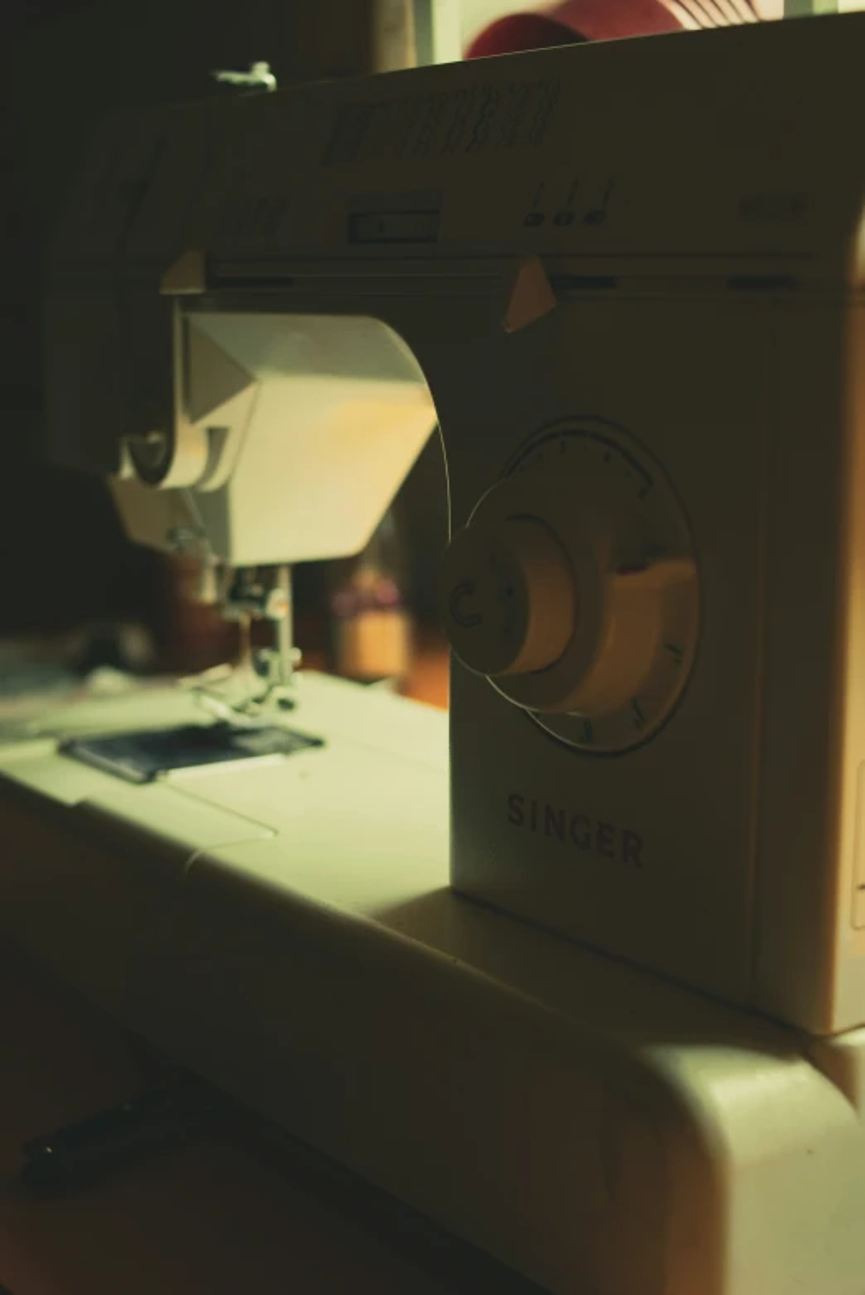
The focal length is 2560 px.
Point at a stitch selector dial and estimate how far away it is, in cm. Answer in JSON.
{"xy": [579, 590], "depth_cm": 57.7}
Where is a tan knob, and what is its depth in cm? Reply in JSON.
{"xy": [507, 596], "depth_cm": 58.0}
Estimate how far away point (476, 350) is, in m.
0.62
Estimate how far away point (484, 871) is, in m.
0.64
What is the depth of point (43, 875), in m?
0.75
